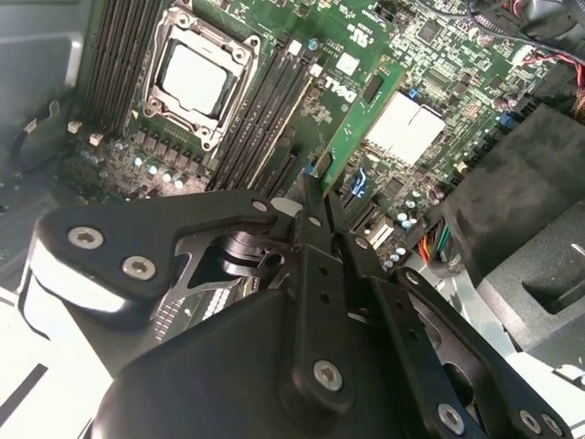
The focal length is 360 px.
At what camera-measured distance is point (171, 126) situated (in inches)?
12.16

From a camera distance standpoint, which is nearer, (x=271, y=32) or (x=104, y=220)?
(x=104, y=220)

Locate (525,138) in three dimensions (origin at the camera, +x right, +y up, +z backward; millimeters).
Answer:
(150, 50, -230)

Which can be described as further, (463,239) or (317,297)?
(463,239)

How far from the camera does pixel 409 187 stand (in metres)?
0.305

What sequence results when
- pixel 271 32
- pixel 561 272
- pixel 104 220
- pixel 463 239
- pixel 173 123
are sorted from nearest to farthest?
pixel 104 220 < pixel 561 272 < pixel 463 239 < pixel 271 32 < pixel 173 123

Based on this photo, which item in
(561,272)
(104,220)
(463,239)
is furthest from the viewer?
(463,239)

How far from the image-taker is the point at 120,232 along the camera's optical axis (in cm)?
8.0

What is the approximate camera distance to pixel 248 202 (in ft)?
0.382

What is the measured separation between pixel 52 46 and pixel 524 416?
0.334m

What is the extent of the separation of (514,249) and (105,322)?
19.9cm

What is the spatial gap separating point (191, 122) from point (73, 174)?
0.144 m

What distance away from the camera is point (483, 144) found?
271 millimetres

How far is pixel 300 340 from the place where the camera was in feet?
0.230

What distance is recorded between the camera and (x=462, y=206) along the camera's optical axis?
0.254m

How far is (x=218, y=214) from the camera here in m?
0.103

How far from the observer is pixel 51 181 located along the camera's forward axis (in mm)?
327

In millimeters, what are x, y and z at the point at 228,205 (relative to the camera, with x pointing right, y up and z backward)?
(-19, 3, -109)

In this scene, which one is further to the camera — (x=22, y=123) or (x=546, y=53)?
(x=22, y=123)

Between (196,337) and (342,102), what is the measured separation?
0.798 feet

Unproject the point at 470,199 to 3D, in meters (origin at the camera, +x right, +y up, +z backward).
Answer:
(0.123, 0.012, -0.248)

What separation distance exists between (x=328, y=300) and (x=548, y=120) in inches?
8.49

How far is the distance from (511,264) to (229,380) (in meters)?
0.181
